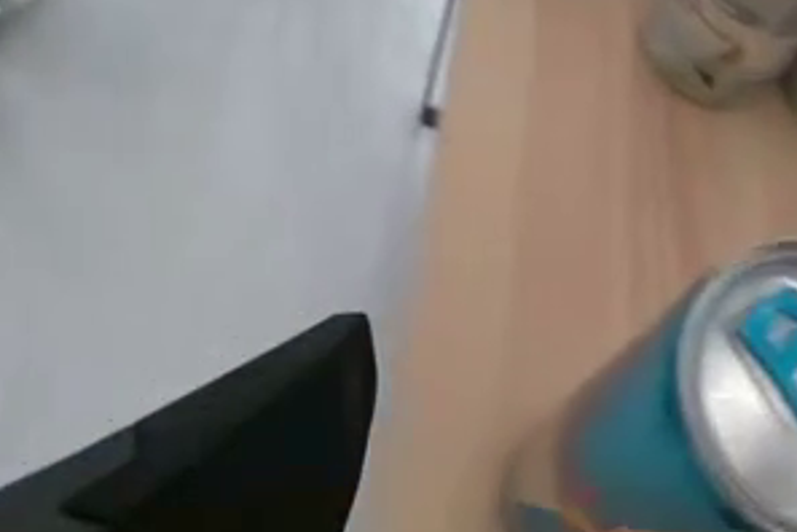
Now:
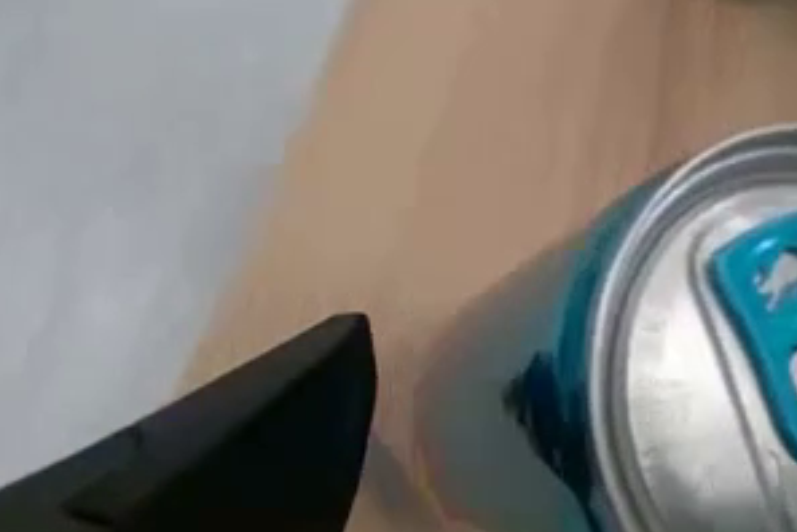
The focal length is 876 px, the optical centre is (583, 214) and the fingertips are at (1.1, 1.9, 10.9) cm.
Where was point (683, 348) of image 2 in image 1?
[731, 379]
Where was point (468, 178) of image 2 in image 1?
[548, 296]
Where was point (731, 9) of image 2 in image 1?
[716, 118]
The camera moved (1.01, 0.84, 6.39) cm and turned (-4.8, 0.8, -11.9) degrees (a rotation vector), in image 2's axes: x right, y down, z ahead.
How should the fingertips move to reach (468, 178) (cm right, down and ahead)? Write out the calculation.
Match in image 1: (548, 296)
Lens distortion: small
Without the rotation = (548, 296) rotated by (4.8, -0.8, 11.9) degrees = (527, 213)
Shift in x = 527 - 468 = 59 px
Pixels from centre = 527 - 583 = -56 px
Depth = (focal length * move right - pixels from centre * move ahead) / shift = (876 * 1.01 - (-56) * 6.39) / 59 = (884.76 - (-357.84)) / 59 = 1242.6 / 59 = 21.1 cm
Right of the camera = (x - centre x) * depth / focal length = (468 - 583) * 21.1 / 876 = -2.8 cm
Down from the camera = (y - centre y) * depth / focal length = (178 - 214) * 21.1 / 876 = -0.9 cm
Offset = (right, down, depth) - fingertips = (-2.8, -0.9, 21.1) - (1.1, 1.9, 10.9) = (-3.9, -2.8, 10.2) cm
Would closing now pinch that exact spot? no
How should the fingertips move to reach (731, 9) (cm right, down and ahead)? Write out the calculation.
Match in image 1: (716, 118)
Lens distortion: small
Without the rotation = (716, 118) rotated by (4.8, -0.8, 11.9) degrees = (730, 72)
Shift in y = 72 - 9 = 63 px
Pixels from centre = 72 - 214 = -142 px
Depth = (focal length * move down - pixels from centre * move ahead) / shift = (876 * 0.84 - (-142) * 6.39) / 63 = (735.84 - (-907.38)) / 63 = 1643.22 / 63 = 26.1 cm
Right of the camera = (x - centre x) * depth / focal length = (731 - 583) * 26.1 / 876 = 4.4 cm
Down from the camera = (y - centre y) * depth / focal length = (9 - 214) * 26.1 / 876 = -6.1 cm
Offset = (right, down, depth) - fingertips = (4.4, -6.1, 26.1) - (1.1, 1.9, 10.9) = (3.3, -8.0, 15.2) cm
Would closing now pinch that exact spot? no
